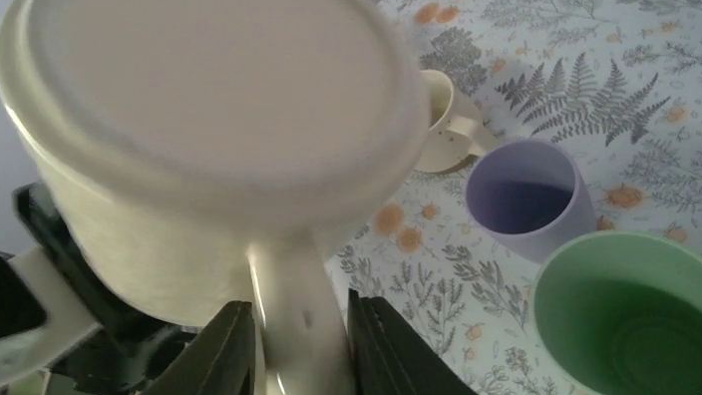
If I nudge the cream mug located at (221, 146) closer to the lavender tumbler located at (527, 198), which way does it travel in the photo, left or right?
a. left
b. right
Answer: b
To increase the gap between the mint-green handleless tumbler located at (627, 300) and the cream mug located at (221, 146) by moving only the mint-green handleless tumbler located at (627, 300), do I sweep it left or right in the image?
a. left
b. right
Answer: b
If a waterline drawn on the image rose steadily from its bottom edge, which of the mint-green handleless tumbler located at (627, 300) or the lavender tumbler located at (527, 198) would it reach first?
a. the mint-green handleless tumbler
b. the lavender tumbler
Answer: a
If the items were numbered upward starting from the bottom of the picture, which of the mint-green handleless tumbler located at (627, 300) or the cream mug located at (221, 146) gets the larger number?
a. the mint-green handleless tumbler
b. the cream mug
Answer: b
